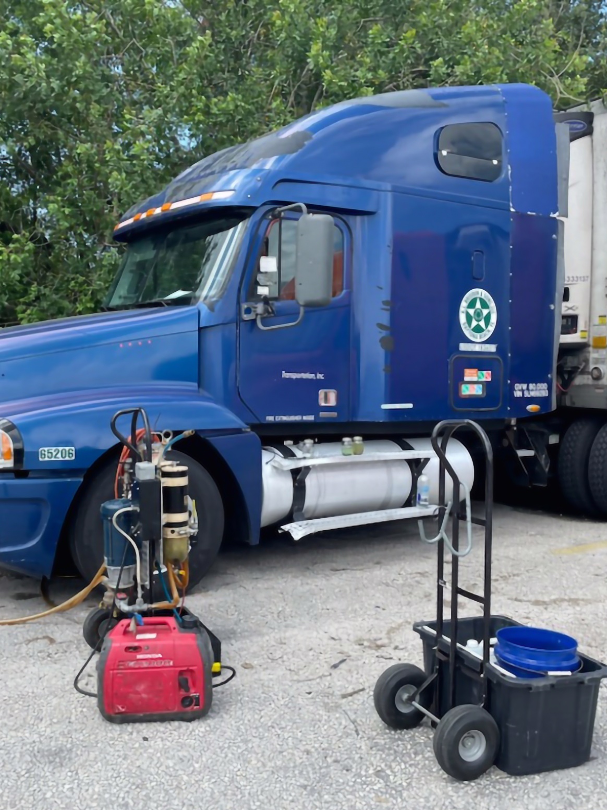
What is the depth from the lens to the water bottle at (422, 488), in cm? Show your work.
Edges: (423, 473), (422, 506)
True span across the view ≈ 24.8 cm
Span in the image = √((423 - 422)² + (506 - 473)²) = 33 px
Focal length ≈ 880 px
Distance from the camera = focal length × true span / span in the image = 880 × 24.8 / 33 = 661.3 cm
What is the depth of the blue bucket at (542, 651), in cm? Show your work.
Edges: (494, 652), (577, 652)
True span across the view ≈ 32.4 cm
Span in the image = 577 - 494 = 83 px
Distance from the camera = focal length × true span / span in the image = 880 × 32.4 / 83 = 343.5 cm
